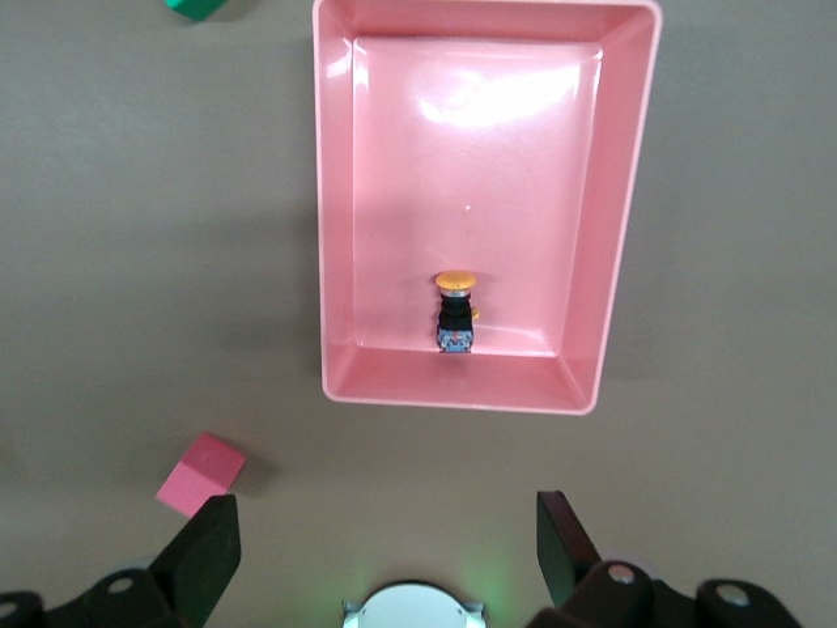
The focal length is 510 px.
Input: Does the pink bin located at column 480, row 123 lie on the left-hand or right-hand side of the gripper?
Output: right
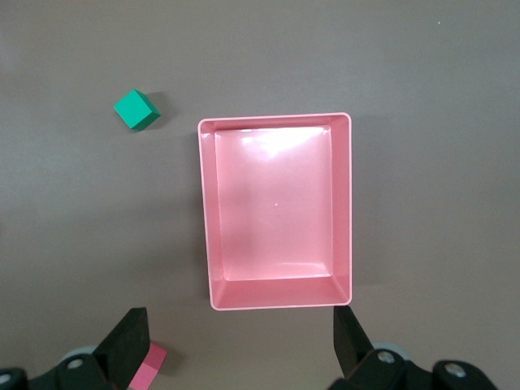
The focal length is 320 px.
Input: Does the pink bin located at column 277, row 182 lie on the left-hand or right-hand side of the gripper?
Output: right
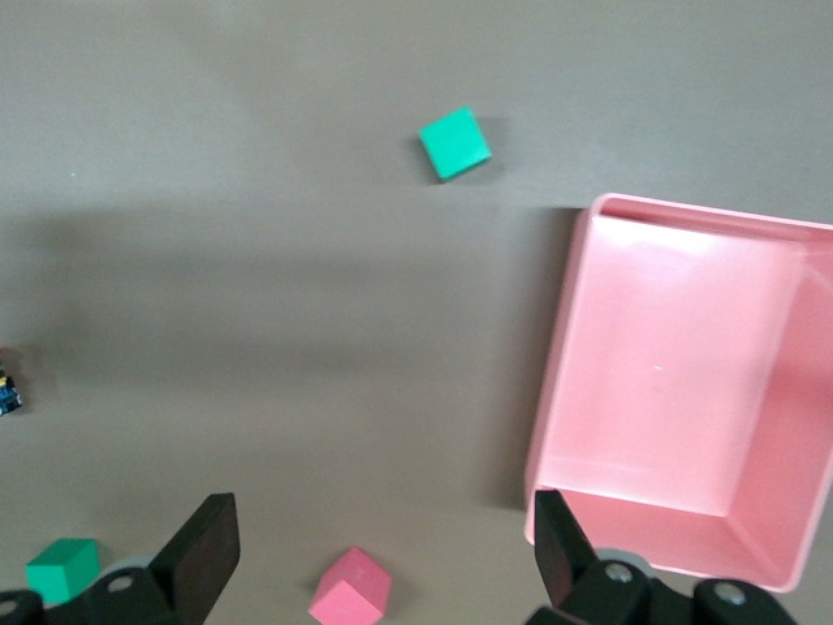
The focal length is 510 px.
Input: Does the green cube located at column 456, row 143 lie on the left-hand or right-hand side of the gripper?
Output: right
